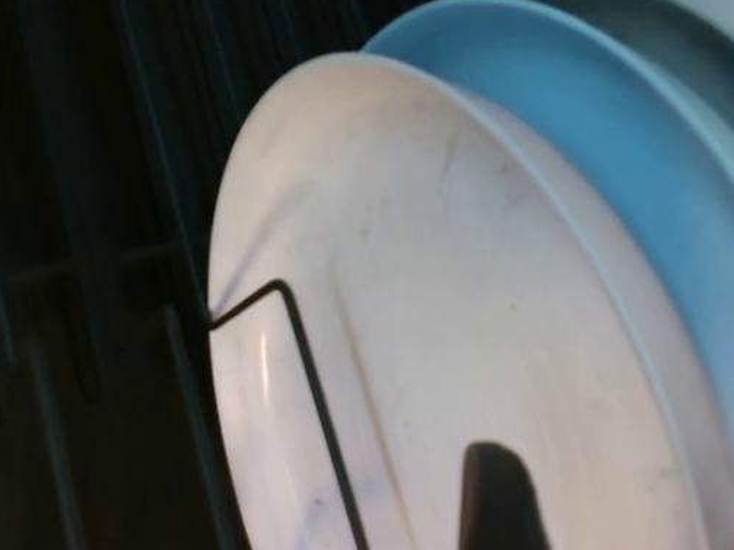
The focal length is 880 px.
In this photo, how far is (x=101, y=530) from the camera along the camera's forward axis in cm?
30.2

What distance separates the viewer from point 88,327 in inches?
12.58

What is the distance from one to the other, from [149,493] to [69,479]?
0.028 m

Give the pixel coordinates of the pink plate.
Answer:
[448,337]

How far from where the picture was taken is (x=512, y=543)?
0.089 meters

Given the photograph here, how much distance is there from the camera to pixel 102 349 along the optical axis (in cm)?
31.9

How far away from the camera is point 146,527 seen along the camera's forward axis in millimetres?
309

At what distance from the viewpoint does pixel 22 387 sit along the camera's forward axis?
305 millimetres

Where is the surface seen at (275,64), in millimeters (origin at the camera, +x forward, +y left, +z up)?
(378, 40, 91)

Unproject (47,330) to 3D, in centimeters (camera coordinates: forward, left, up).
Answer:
(31.3, 11.5, -2.0)

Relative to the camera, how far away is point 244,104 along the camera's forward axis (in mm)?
367

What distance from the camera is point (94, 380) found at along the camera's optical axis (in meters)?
0.316
